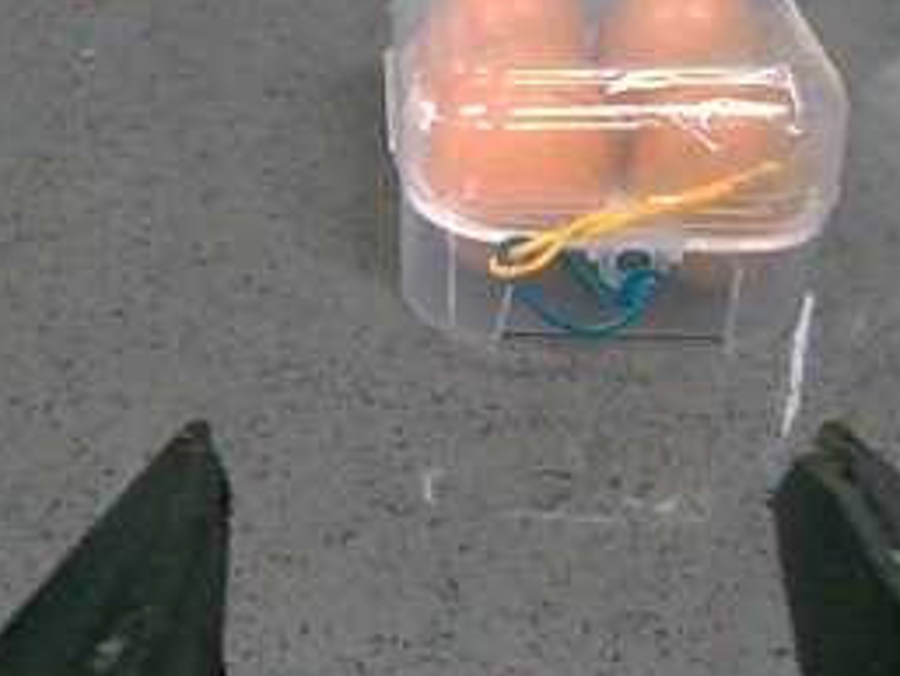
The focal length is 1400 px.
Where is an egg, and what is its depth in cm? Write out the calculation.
Location: (681, 8)
Edge pixels: (611, 10), (754, 10)
Size in pixels = 754 - 611 = 143 px
Physical size ≈ 3.5 cm
Depth = focal length * physical size / size in pixels = 1400 * 3.5 / 143 = 34.3 cm
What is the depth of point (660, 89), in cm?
30.8
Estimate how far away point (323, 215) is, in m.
0.364
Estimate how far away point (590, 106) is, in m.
0.304
